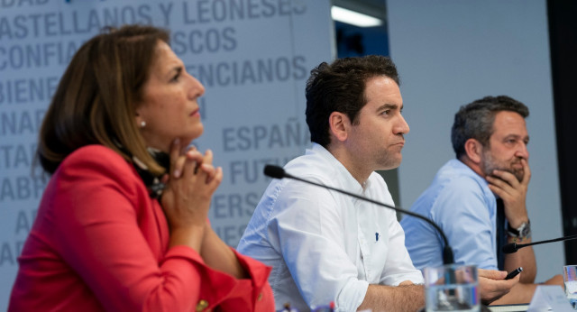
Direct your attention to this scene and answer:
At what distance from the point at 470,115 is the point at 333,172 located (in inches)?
87.2

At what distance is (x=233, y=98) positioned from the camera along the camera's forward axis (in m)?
8.19

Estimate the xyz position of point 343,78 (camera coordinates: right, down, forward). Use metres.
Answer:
(0.18, -0.25, 4.79)

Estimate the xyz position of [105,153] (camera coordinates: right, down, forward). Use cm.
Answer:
(-34, 0, 277)

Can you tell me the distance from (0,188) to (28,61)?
0.72 meters

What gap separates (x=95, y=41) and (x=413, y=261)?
3.06m

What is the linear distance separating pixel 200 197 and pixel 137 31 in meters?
0.41

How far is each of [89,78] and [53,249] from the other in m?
0.39

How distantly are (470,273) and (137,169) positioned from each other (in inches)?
28.1

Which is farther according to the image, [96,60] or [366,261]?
[366,261]

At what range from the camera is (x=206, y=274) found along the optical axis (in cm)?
288

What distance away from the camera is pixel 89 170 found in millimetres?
2700

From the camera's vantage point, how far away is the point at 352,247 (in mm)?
4415

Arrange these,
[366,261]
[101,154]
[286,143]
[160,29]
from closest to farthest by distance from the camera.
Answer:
[101,154] < [160,29] < [366,261] < [286,143]

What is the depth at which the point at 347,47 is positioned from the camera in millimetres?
8729

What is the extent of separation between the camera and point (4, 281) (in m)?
8.28

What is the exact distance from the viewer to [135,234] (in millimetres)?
2656

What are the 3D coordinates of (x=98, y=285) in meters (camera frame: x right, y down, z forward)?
(-0.33, 0.23, 2.60)

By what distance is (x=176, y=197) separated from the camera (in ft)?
9.90

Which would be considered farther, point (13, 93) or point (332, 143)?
point (13, 93)

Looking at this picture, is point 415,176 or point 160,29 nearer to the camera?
point 160,29

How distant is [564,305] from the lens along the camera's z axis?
3.32 metres

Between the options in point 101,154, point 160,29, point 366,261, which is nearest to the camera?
point 101,154
